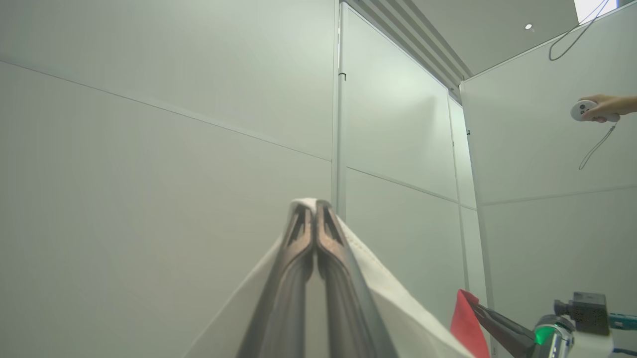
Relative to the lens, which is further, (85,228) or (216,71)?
(216,71)

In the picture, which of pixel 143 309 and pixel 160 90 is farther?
pixel 160 90

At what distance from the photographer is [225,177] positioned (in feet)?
1.655

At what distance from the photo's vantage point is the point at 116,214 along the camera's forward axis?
0.390 meters

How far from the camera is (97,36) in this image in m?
0.407

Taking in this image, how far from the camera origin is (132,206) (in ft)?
1.325

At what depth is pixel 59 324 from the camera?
32.8 cm

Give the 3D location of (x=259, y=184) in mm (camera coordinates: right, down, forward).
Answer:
(-132, -13, 547)

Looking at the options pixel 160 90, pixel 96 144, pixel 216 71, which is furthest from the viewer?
pixel 216 71

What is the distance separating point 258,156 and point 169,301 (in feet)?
1.072

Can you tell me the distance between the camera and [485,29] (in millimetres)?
1222

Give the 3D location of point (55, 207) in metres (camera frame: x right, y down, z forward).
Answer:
(-0.394, 0.026, 0.348)

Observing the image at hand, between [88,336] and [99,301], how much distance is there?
0.051 meters

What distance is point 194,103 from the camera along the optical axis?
482mm

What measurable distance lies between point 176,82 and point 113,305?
0.407 meters

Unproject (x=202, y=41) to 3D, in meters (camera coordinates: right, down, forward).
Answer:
(-0.249, -0.321, 0.515)

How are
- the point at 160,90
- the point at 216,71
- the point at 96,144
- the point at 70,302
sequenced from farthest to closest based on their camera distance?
the point at 216,71, the point at 160,90, the point at 96,144, the point at 70,302

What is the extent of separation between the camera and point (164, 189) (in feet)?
1.431

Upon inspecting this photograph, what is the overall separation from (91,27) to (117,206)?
1.059 ft

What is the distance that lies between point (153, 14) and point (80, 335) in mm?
583

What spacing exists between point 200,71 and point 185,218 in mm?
303

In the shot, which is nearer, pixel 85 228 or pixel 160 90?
pixel 85 228

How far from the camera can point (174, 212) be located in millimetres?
441
